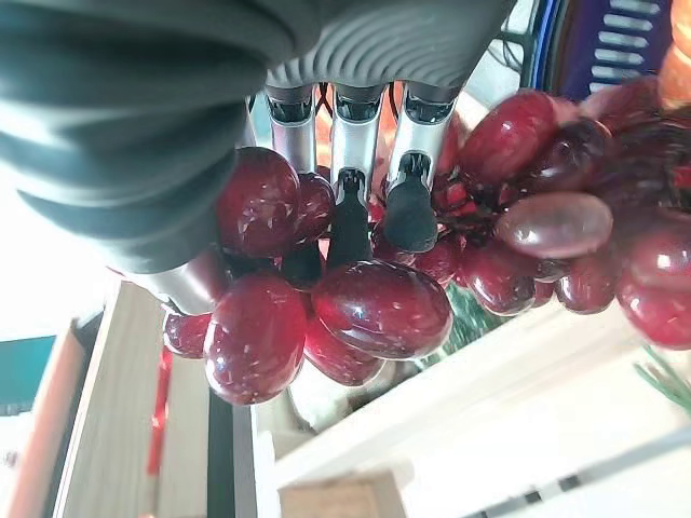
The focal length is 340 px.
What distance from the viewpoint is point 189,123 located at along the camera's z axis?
0.052m

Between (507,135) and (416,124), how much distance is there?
30mm

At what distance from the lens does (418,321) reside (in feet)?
0.252

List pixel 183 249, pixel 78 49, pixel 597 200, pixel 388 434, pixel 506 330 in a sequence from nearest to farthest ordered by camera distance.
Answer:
pixel 78 49
pixel 183 249
pixel 597 200
pixel 506 330
pixel 388 434

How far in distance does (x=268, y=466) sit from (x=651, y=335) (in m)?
0.328

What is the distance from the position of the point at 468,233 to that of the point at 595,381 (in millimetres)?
260

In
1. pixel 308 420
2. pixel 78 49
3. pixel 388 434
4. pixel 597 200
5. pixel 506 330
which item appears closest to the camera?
pixel 78 49

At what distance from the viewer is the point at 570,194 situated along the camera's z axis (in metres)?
0.105

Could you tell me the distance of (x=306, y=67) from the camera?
76mm

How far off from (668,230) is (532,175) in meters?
0.041

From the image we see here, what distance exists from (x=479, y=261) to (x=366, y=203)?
0.046 meters

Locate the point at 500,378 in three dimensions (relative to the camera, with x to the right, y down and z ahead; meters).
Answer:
(0.129, 0.078, 0.254)

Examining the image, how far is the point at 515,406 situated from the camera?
0.313 meters

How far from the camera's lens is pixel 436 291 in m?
0.083

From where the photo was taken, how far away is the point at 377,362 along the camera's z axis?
0.101 meters

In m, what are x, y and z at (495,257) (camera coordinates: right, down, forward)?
(0.056, -0.005, 0.113)

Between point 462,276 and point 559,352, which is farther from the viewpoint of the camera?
point 559,352

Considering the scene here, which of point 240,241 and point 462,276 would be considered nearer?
point 240,241

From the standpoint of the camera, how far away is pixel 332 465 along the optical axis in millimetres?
327

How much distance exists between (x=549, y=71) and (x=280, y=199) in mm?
390

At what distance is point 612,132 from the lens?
118mm

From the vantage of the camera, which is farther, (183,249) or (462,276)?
(462,276)

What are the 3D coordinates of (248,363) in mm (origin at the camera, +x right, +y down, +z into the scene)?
(-18, 21, 78)
